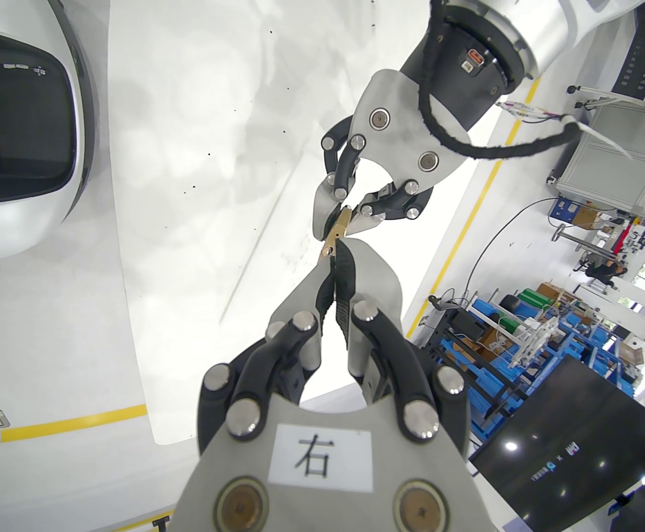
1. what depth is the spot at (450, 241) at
Roughly 208 centimetres.
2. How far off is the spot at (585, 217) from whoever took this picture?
About 289 centimetres.
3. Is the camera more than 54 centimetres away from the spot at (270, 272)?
nope
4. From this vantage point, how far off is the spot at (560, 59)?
I'd estimate 165 centimetres.
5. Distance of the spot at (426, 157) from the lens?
15 centimetres or so.
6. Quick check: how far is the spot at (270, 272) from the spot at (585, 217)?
That's roughly 424 centimetres.
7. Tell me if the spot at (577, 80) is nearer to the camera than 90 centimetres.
nope
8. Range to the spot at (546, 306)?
Around 404 centimetres.
